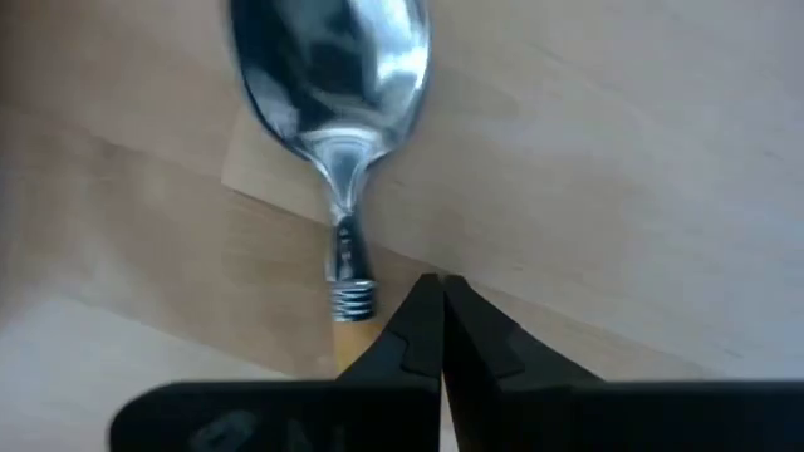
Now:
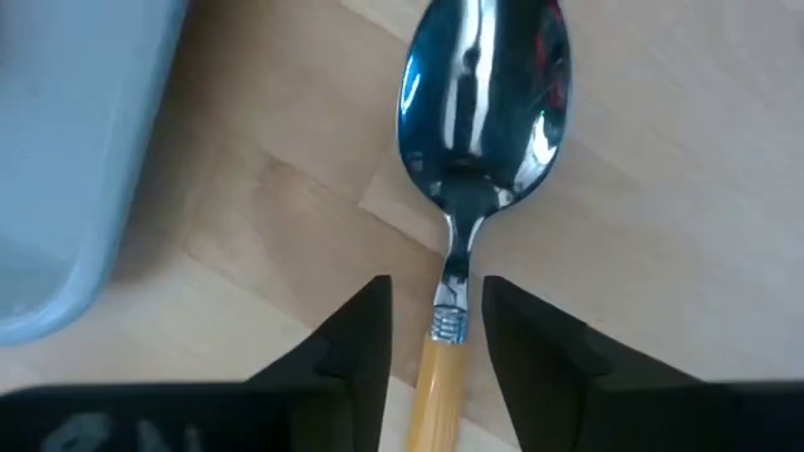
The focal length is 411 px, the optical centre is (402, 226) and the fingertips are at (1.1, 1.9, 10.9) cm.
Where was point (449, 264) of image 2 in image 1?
[336, 231]
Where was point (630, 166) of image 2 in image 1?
[511, 86]
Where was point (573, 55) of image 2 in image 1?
out of view
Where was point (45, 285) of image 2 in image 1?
out of view
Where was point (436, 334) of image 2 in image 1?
[343, 315]
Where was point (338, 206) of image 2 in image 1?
[198, 188]
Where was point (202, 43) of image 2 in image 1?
out of view
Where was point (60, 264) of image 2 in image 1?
out of view
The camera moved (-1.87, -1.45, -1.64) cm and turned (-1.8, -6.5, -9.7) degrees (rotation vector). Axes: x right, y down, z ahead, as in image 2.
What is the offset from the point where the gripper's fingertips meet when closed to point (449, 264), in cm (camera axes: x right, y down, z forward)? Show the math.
Match in image 1: (336, 231)
Lens distortion: small
Without the rotation = (336, 231) rotated by (1.8, 6.5, 9.7) degrees = (384, 211)
Parallax in x = 384 - 449 = -65 px
Pixels from centre = 384 - 402 = -18 px
Depth = (focal length * move right - pixels from centre * move ahead) / parallax = (411 * (-1.87) - (-18) * (-1.64)) / (-65) = (-768.57 - 29.52) / (-65) = -798.09 / (-65) = 12.3 cm
Right of the camera = (x - centre x) * depth / focal length = (449 - 402) * 12.3 / 411 = 1.4 cm
Down from the camera = (y - centre y) * depth / focal length = (264 - 226) * 12.3 / 411 = 1.1 cm
Offset = (right, down, depth) - fingertips = (1.4, 1.1, 12.3) - (1.1, 1.9, 10.9) = (0.3, -0.8, 1.4) cm
Is that point where the fingertips would close? no
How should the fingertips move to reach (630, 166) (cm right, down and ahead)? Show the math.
Match in image 1: (511, 86)
Lens distortion: small
Without the rotation = (511, 86) rotated by (1.8, 6.5, 9.7) degrees = (589, 91)
Parallax in y = 91 - 166 = -75 px
Pixels from centre = 91 - 226 = -135 px
Depth = (focal length * move down - pixels from centre * move ahead) / parallax = (411 * (-1.45) - (-135) * (-1.64)) / (-75) = (-595.95 - 221.4) / (-75) = -817.35 / (-75) = 10.9 cm
Right of the camera = (x - centre x) * depth / focal length = (630 - 402) * 10.9 / 411 = 6.0 cm
Down from the camera = (y - centre y) * depth / focal length = (166 - 226) * 10.9 / 411 = -1.6 cm
Offset = (right, down, depth) - fingertips = (6.0, -1.6, 10.9) - (1.1, 1.9, 10.9) = (4.9, -3.5, 0.0) cm
Is that point where the fingertips would close? no
